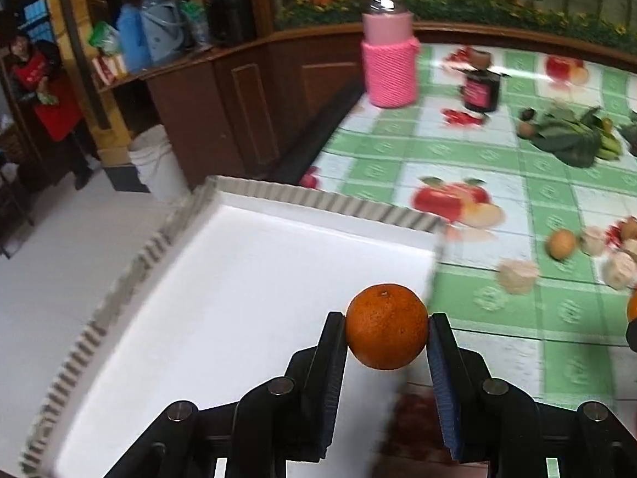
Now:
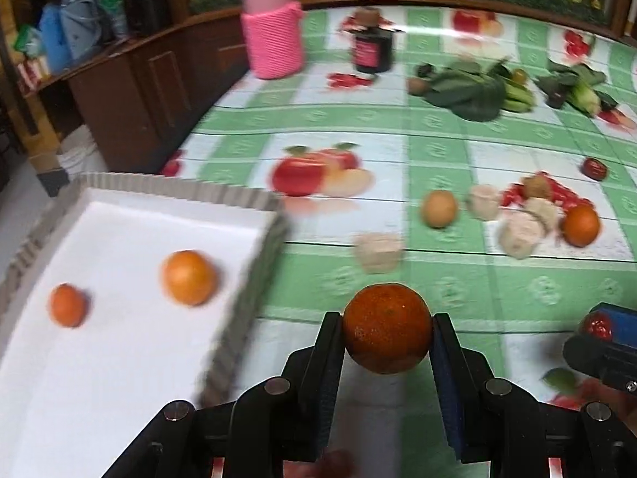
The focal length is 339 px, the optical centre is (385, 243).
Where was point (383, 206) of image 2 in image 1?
[514, 238]
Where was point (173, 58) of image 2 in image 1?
[256, 70]
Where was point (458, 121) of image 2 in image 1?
[562, 166]
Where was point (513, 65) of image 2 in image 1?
[602, 114]
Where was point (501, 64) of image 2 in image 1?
[592, 113]
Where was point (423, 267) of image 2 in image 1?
[551, 291]
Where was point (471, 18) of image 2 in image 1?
[562, 64]
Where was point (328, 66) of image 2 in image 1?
[438, 101]
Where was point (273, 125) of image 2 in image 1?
[402, 154]
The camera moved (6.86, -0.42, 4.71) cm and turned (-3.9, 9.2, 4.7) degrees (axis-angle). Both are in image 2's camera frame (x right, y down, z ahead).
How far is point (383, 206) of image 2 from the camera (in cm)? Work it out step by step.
Match in image 1: (514, 238)
Lens distortion: too large to triangulate
Depth by eye ≈ 25.7 cm
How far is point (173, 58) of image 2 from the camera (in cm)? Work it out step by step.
Match in image 1: (256, 70)
Lens distortion: too large to triangulate
Depth by eye ≈ 101.7 cm
